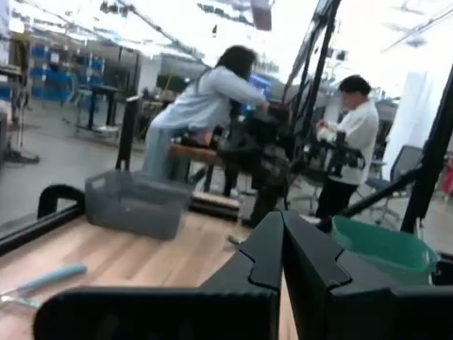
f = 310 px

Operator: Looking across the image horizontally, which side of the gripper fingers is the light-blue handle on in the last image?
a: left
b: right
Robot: a
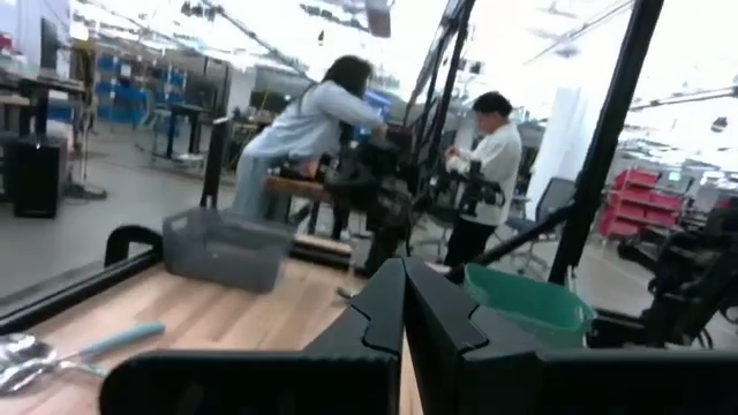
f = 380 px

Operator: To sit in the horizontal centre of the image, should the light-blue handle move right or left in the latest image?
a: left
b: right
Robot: b
